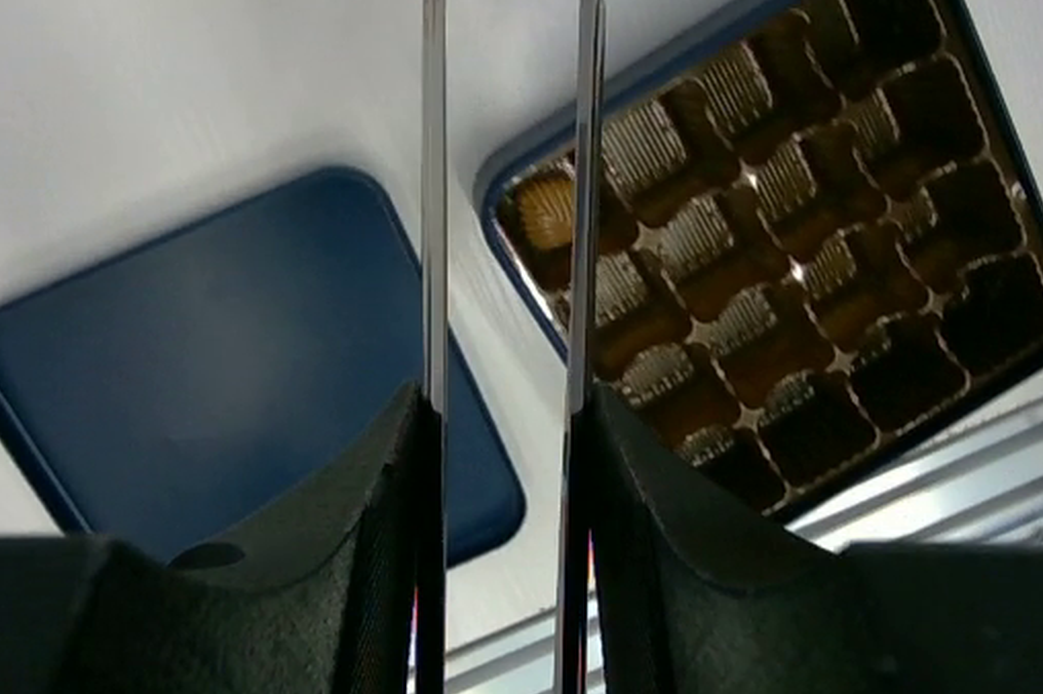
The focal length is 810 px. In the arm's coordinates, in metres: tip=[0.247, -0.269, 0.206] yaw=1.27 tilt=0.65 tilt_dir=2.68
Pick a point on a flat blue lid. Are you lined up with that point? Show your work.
Flat blue lid: at (214, 366)
Going straight down, the gripper lands at: (452, 243)
Error right in the picture ~ -0.100 m
Error up in the picture ~ -0.050 m
Picture right, in the arm's axes = (cos(yaw), sin(yaw)) = (cos(1.27), sin(1.27)) = (0.296, 0.955)
Picture up, in the arm's axes = (-sin(yaw), cos(yaw)) = (-0.955, 0.296)
Move = error right * picture right + error up * picture up = -0.100 * (0.296, 0.955) + (-0.050) * (-0.955, 0.296) = (0.018, -0.110) m
Target = tip + move = (0.247, -0.269) + (0.018, -0.110) = (0.265, -0.379) m
Length of the move = sqrt(0.018**2 + (-0.110)**2) = 0.111 m
Lined up (within 0.02 m)? 0.111 >= 0.02, so no
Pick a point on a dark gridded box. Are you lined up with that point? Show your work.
Dark gridded box: at (801, 222)
Going straight down, the gripper lands at: (452, 243)
Error right in the picture ~ 0.139 m
Error up in the picture ~ 0.011 m
Picture right, in the arm's axes = (cos(yaw), sin(yaw)) = (cos(1.27), sin(1.27)) = (0.296, 0.955)
Picture up, in the arm's axes = (-sin(yaw), cos(yaw)) = (-0.955, 0.296)
Move = error right * picture right + error up * picture up = 0.139 * (0.296, 0.955) + 0.011 * (-0.955, 0.296) = (0.031, 0.136) m
Target = tip + move = (0.247, -0.269) + (0.031, 0.136) = (0.278, -0.133) m
Length of the move = sqrt(0.031**2 + 0.136**2) = 0.139 m
Lined up (within 0.02 m)? 0.139 >= 0.02, so no
